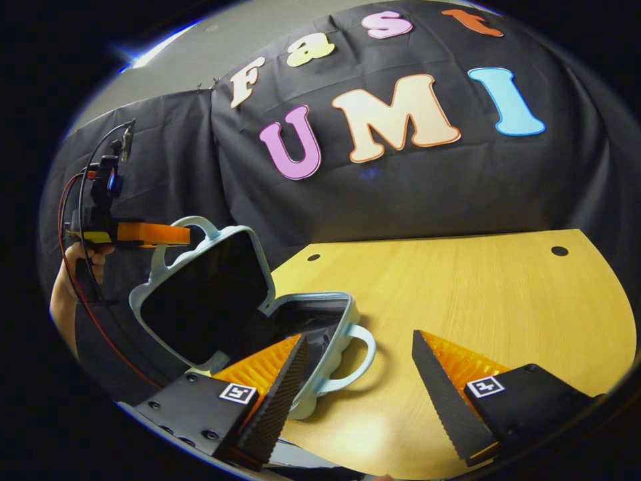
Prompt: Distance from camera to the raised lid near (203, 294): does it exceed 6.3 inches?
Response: yes

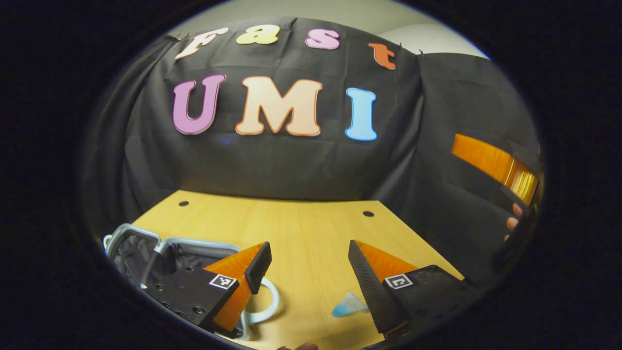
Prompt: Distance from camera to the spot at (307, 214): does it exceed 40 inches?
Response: no

